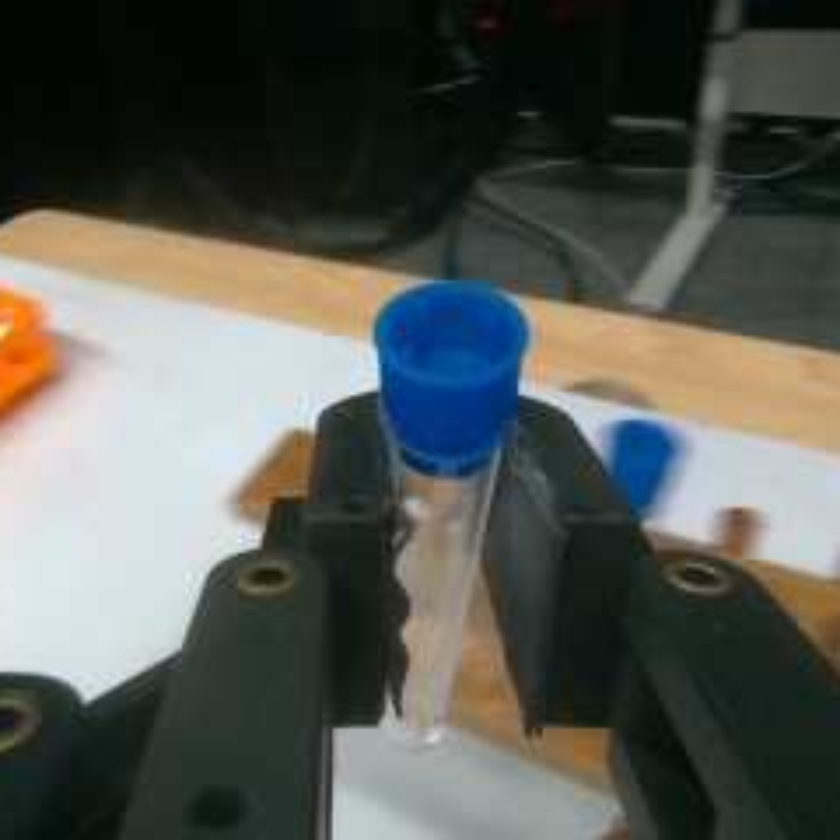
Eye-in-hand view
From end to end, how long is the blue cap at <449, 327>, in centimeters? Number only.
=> 1.9
